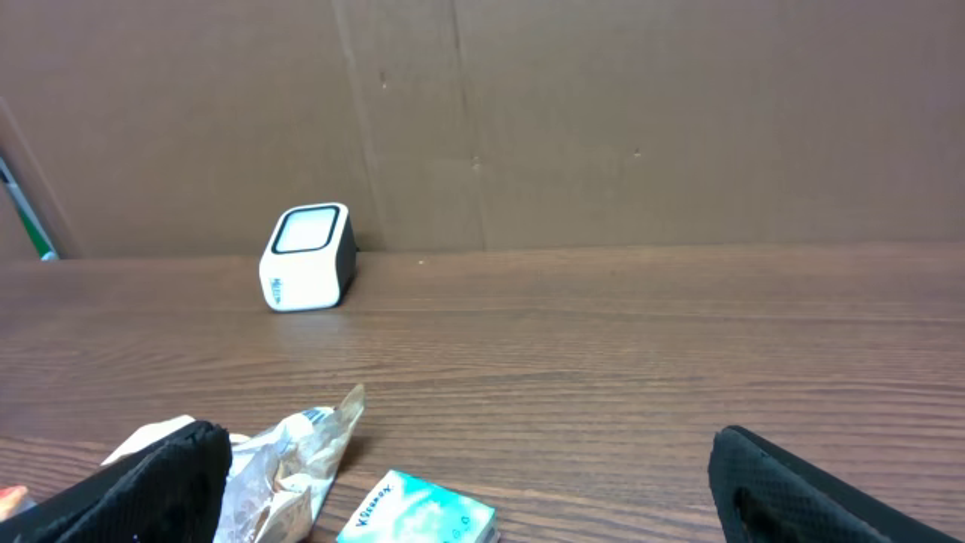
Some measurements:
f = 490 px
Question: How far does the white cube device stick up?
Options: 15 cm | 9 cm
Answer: 9 cm

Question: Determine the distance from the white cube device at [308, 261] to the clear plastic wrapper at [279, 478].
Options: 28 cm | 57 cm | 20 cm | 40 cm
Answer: 28 cm

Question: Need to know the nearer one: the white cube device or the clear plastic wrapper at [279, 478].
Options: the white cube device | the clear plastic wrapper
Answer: the clear plastic wrapper

